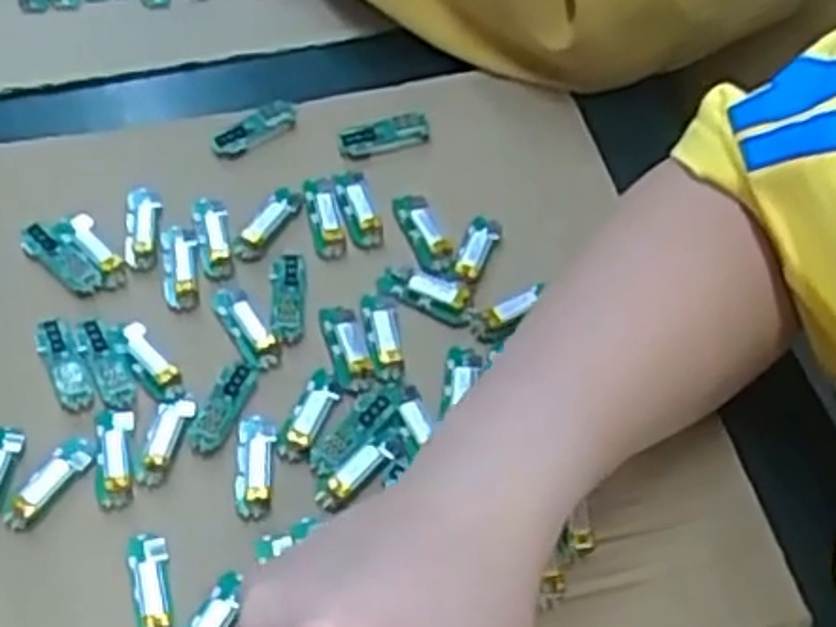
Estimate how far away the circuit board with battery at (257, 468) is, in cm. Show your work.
Edge pixels: (256, 415), (253, 521)
Actual size ≈ 4.1 cm
Apparent size = √((256 - 253)² + (521 - 415)²) = 106 px
Focal length ≈ 1070 px
Distance from the camera = focal length × actual size / apparent size = 1070 × 4.1 / 106 = 41.4 cm
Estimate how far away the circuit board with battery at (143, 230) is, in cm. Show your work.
Edge pixels: (146, 188), (139, 272)
Actual size ≈ 3.6 cm
Apparent size = √((146 - 139)² + (272 - 188)²) = 84 px
Distance from the camera = focal length × actual size / apparent size = 1070 × 3.6 / 84 = 45.9 cm
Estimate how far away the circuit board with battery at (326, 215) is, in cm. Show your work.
Edge pixels: (317, 179), (334, 258)
Actual size ≈ 3.5 cm
Apparent size = √((334 - 317)² + (258 - 179)²) = 81 px
Distance from the camera = focal length × actual size / apparent size = 1070 × 3.5 / 81 = 46.2 cm
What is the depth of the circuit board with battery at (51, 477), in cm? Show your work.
Edge pixels: (8, 522), (93, 439)
Actual size ≈ 4.5 cm
Apparent size = √((93 - 8)² + (522 - 439)²) = 119 px
Distance from the camera = focal length × actual size / apparent size = 1070 × 4.5 / 119 = 40.5 cm
